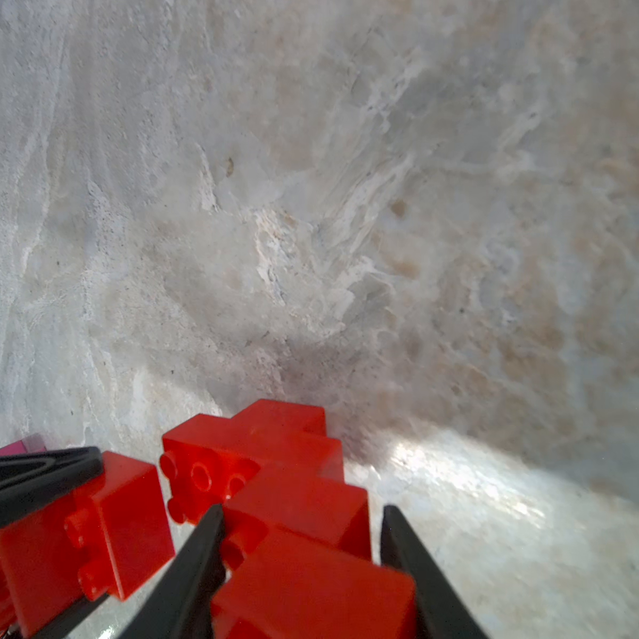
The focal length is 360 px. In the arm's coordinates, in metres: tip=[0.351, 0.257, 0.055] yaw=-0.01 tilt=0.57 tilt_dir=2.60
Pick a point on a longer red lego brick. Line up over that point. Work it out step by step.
Longer red lego brick: at (302, 589)
Spot straight below the gripper: (370, 448)
Error right in the image ≈ 0.011 m (measured in the arm's xy plane; from this camera angle, the point appears left of the landing spot)
Error up in the image ≈ 0.007 m (measured in the arm's xy plane; from this camera angle, the point appears below the landing spot)
Image right, in the arm's axes = (cos(yaw), sin(yaw)) = (cos(-0.01), sin(-0.01)) = (1.000, -0.010)
Image up, in the arm's axes = (-sin(yaw), cos(yaw)) = (0.010, 1.000)
Move = error right · image right + error up · image up = 0.011 · (1.000, -0.010) + 0.007 · (0.010, 1.000) = (0.011, 0.007) m
Goal = tip + move = (0.351, 0.257) + (0.011, 0.007) = (0.362, 0.264) m
Length of the move = √(0.011² + 0.007²) = 0.013 m
Already lined up (within 0.02 m)? 0.013 < 0.02, so yes
